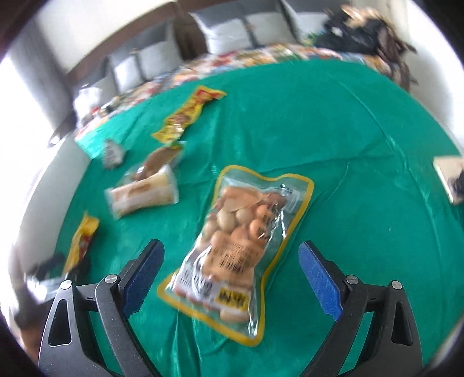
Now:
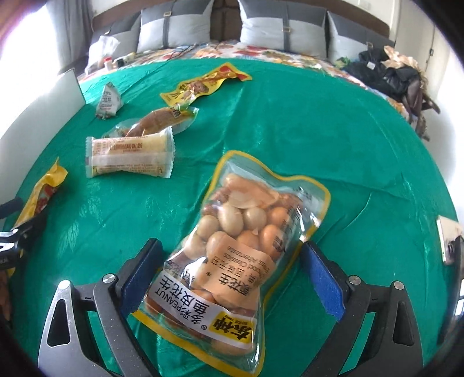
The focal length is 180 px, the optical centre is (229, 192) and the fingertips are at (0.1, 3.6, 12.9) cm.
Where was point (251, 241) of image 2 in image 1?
[240, 233]
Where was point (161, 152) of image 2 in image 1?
[165, 186]
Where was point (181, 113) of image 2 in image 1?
[173, 149]
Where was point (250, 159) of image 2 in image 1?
[241, 169]
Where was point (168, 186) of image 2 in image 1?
[178, 209]
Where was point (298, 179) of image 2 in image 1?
[283, 177]
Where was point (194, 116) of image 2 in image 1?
[184, 148]
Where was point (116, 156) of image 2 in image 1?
[133, 198]
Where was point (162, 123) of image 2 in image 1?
[160, 161]
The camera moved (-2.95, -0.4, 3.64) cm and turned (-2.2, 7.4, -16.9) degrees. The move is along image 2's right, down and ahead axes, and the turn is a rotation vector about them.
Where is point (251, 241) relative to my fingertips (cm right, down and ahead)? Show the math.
Same point in image 1: (240, 233)
Lens distortion: small
With the camera's turn undone = (240, 233) rotated by (2.2, -7.4, 16.9) degrees = (206, 224)
Shift in x = 206 − 251 = -45 px
Pixels from centre = 206 − 229 = -23 px
Depth = (focal length × move right − pixels from centre × move ahead) ÷ shift = (180 × (-2.95) − (-23) × 3.64) ÷ (-45) = (-531 − (-83.72)) ÷ (-45) = -447.28 ÷ (-45) = 9.9 cm
Right of the camera = (x − centre x) × depth ÷ focal length = (251 − 229) × 9.9 ÷ 180 = 1.2 cm
Down from the camera = (y − centre y) × depth ÷ focal length = (241 − 192) × 9.9 ÷ 180 = 2.7 cm
Offset = (right, down, depth) − fingertips = (1.2, 2.7, 9.9) − (0.1, 3.6, 12.9) = (1.1, -0.9, -3.0) cm
Between the fingers? maybe
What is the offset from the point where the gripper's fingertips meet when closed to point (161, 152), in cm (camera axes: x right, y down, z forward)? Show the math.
Same point in image 1: (165, 186)
Lens distortion: too large to triangulate
Depth by eye ≈ 13.9 cm
Right of the camera ≈ -5.7 cm
Down from the camera ≈ -3.3 cm
Offset = (right, down, depth) − fingertips = (-5.7, -3.3, 13.9) − (0.1, 3.6, 12.9) = (-5.8, -6.9, 1.0) cm
Between the fingers? no
